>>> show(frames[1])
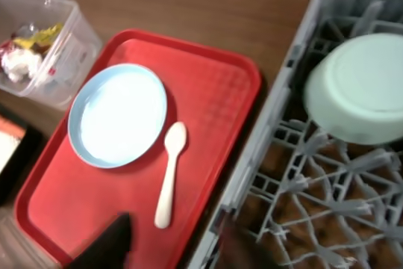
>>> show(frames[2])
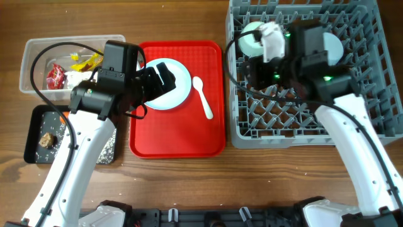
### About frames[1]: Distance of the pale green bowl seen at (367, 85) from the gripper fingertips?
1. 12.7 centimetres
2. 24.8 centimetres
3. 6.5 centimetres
2

